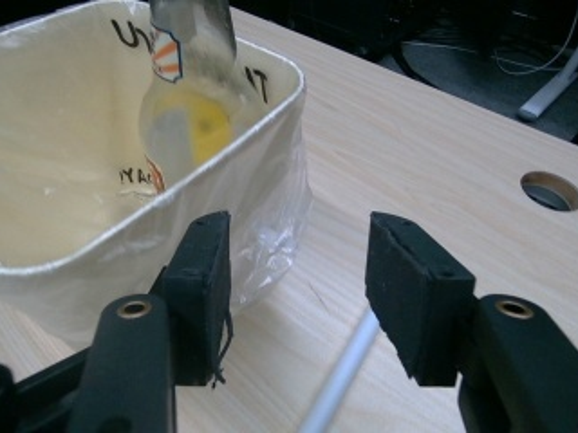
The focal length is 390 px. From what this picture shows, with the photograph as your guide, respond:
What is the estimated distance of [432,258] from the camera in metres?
0.079

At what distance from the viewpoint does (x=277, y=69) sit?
0.196 m

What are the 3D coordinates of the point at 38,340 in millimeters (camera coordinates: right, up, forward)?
(-158, -78, 236)

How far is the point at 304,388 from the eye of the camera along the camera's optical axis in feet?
0.755

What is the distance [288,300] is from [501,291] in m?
0.150

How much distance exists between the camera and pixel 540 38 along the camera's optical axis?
6.280 feet

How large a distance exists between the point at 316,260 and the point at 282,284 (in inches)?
1.29

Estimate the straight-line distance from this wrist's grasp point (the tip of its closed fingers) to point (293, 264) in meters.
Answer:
0.175

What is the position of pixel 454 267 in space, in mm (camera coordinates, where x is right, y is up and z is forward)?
(31, -10, 77)

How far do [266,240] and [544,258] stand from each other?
228mm

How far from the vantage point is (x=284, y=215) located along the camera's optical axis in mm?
204

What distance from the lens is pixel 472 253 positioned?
30.3 centimetres

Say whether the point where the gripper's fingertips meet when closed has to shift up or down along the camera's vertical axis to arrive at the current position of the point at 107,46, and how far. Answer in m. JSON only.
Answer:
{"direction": "up", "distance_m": 0.118}

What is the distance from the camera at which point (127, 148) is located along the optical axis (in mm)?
290

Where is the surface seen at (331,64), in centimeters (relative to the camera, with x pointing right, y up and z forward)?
(5.1, 18.6, 48.0)

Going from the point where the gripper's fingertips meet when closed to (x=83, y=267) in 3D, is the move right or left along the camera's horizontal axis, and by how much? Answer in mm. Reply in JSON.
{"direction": "left", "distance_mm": 63}

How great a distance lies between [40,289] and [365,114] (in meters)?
0.364

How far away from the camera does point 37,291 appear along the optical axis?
0.110 meters

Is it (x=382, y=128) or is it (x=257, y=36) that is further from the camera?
(x=257, y=36)

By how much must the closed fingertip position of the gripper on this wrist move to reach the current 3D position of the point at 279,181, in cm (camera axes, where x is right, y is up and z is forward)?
(-0.7, 2.6, 8.2)

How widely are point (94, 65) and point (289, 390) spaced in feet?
0.774

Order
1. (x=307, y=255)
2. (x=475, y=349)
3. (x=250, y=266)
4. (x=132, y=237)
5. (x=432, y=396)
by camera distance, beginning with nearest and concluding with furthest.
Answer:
(x=475, y=349) < (x=132, y=237) < (x=250, y=266) < (x=432, y=396) < (x=307, y=255)

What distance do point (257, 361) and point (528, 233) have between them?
9.29 inches

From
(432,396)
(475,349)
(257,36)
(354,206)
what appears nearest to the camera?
(475,349)

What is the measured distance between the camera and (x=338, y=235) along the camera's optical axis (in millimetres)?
306

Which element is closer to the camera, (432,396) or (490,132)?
(432,396)

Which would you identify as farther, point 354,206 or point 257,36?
point 257,36
